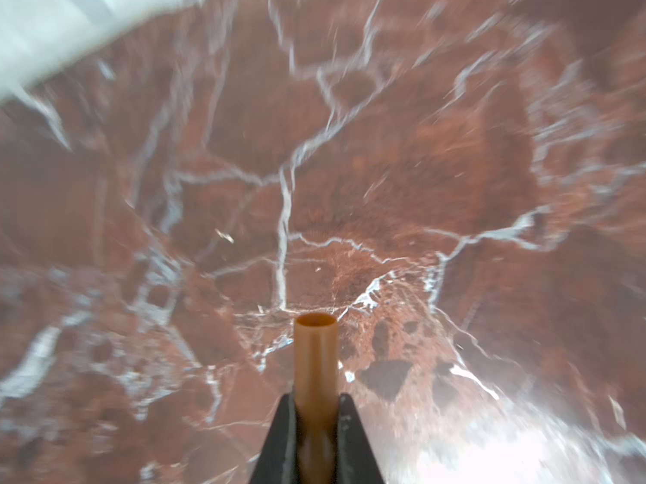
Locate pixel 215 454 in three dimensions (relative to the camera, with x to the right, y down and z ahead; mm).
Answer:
(-69, 127, 183)

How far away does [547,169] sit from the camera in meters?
0.163

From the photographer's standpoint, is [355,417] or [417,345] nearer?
[355,417]

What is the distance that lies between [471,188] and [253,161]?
0.132 m

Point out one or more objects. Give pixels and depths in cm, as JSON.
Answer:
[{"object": "brown cap", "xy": [316, 360], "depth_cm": 7.8}, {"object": "marble table", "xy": [490, 167], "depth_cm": 16.7}]

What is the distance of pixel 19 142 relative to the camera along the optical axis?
21.2 centimetres

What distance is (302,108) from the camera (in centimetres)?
18.3

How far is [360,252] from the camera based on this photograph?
0.175 m

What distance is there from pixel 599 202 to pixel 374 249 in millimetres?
122

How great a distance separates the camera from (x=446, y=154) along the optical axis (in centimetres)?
17.1

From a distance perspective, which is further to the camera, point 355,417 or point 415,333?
point 415,333

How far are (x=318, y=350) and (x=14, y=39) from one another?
1.067 feet

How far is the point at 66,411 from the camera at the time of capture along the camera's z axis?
0.199 metres

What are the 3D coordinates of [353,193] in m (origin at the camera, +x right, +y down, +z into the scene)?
(0.018, -0.027, 0.177)

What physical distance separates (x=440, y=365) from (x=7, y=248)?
309 millimetres

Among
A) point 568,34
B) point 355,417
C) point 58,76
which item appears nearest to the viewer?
point 355,417

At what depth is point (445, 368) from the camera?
0.546ft

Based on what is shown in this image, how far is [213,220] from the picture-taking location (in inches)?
7.44
